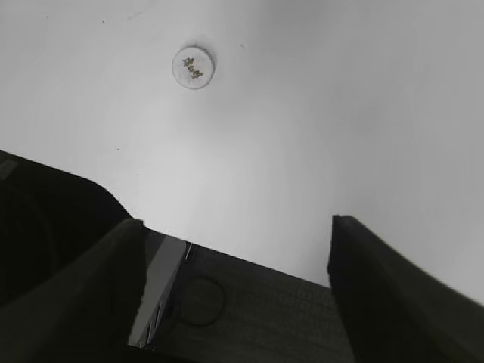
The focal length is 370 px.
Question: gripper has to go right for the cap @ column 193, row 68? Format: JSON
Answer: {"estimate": false}

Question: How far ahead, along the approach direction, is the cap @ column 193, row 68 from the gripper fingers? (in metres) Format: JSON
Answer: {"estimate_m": 0.168}

